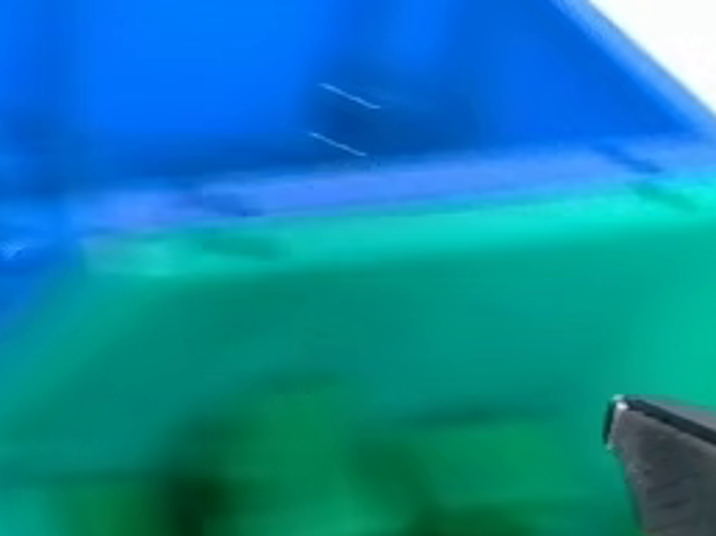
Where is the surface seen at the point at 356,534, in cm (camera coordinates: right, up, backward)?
(0.0, -4.3, -17.6)

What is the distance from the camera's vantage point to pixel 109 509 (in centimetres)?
17.2

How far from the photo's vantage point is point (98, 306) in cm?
15.8

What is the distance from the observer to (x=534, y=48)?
0.287m

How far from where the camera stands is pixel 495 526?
0.193m

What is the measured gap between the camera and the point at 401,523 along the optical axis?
0.607ft

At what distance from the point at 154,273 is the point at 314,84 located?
16.7 centimetres

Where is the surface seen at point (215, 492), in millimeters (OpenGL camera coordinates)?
(-24, -37, -179)

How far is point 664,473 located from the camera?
3.87 inches

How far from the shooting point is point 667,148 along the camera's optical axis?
23.7 centimetres

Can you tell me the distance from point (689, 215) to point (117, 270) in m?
0.112

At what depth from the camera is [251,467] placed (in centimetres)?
17.9

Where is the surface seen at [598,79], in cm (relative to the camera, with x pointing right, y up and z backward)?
(5.4, 4.3, -26.7)

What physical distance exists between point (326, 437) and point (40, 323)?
54 mm

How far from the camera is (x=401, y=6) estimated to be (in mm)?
316
